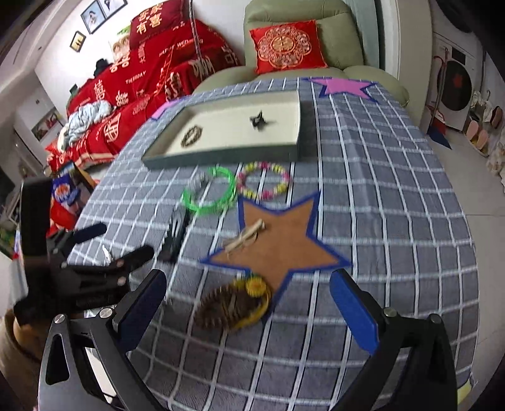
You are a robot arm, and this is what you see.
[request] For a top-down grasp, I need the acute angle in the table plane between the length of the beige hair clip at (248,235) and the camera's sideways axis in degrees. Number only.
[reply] 34
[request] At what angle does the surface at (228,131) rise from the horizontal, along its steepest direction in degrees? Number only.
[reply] 1
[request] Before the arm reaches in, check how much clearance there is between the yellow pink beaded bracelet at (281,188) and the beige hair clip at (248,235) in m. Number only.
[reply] 0.038
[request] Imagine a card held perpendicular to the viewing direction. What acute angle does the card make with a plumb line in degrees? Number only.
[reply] 52
